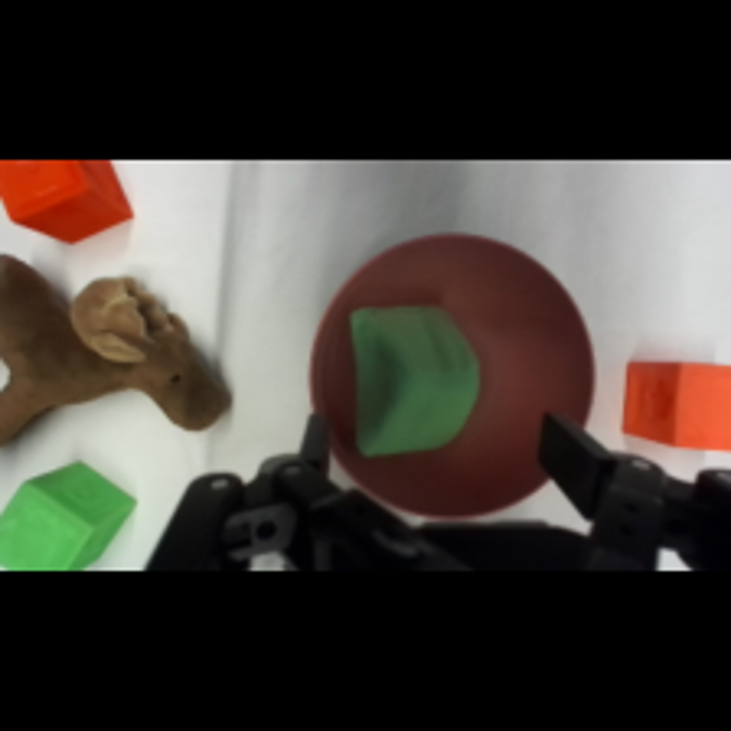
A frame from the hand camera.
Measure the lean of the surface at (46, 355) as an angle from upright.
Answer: 75°
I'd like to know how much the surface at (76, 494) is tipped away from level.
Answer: 85°
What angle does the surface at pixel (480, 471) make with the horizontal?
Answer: 55°
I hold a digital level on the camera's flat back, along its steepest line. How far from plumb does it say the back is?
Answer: 89°
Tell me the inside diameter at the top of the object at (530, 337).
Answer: 6.7 inches
